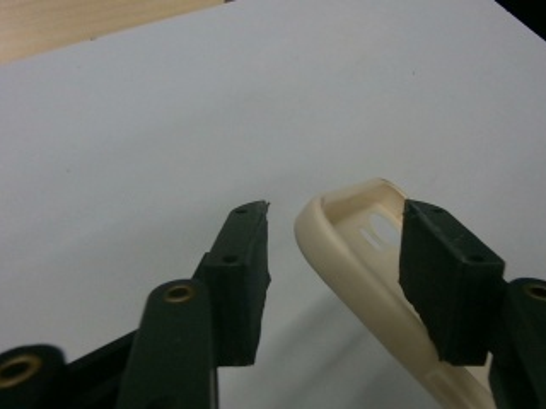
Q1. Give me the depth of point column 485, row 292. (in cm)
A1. 6.8 cm

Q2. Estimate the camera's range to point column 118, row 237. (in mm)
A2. 209 mm

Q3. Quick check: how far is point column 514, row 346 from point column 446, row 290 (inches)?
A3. 0.6 in

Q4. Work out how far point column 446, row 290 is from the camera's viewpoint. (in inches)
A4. 2.9 in

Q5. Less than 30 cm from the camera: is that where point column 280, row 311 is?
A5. yes

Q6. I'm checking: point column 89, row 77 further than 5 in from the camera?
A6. yes

